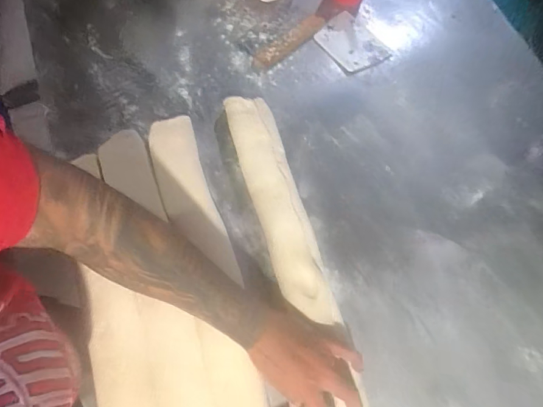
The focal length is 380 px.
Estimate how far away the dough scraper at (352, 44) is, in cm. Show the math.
Endpoints: (333, 18), (374, 66)
Actual size ≈ 11.5 cm
Size in pixels = sqrt((374 - 333)^2 + (66 - 18)^2) = 63 px
Depth = focal length * actual size / size in pixels = 380 * 11.5 / 63 = 69.4 cm
